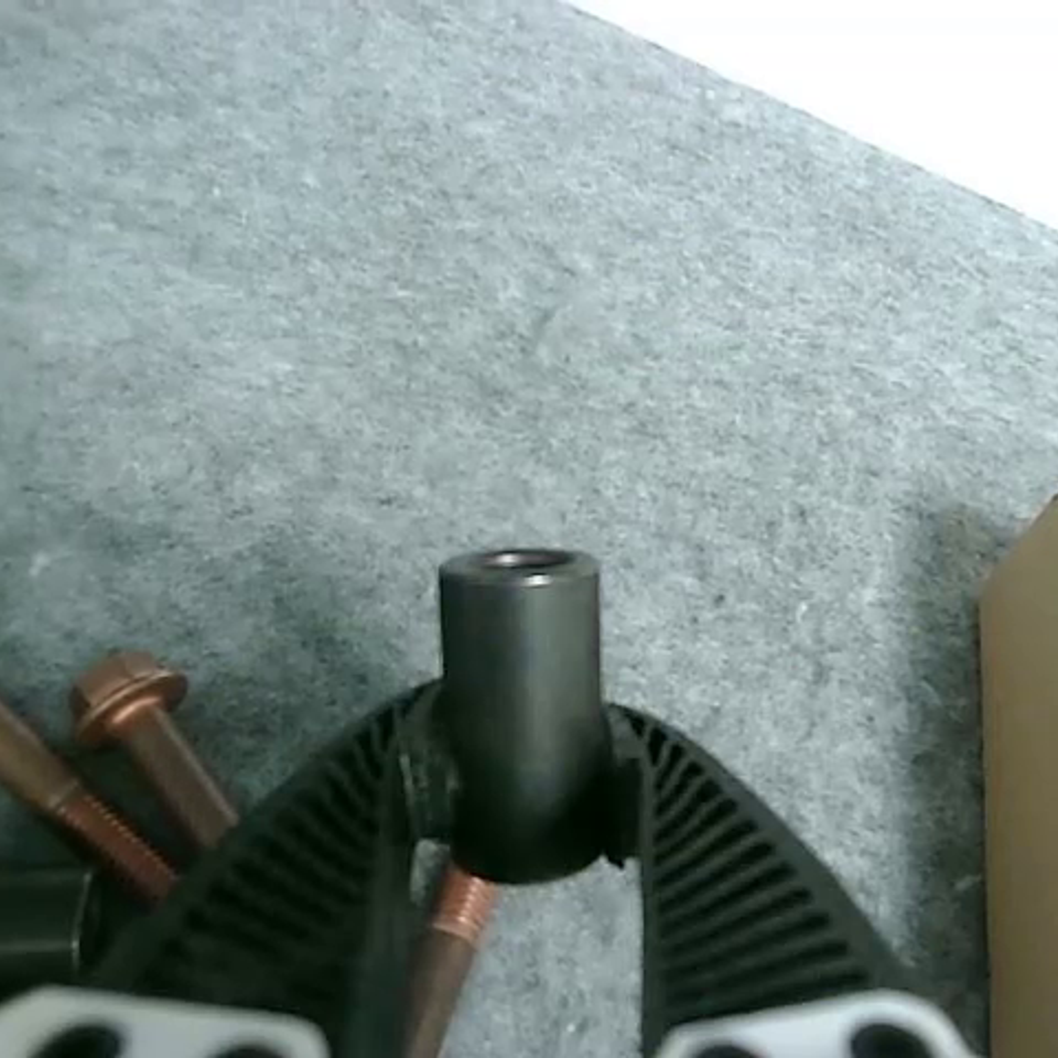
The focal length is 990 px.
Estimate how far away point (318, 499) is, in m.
0.21
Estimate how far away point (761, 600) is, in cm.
23.0
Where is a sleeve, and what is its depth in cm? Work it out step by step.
Position in the image: (519, 644)
Edge pixels: (512, 549), (534, 883)
Size in pixels = √((534 - 512)² + (883 - 549)²) = 335 px
True size ≈ 3.9 cm
Depth = focal length × true size / size in pixels = 990 × 3.9 / 335 = 11.5 cm
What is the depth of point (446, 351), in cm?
25.5
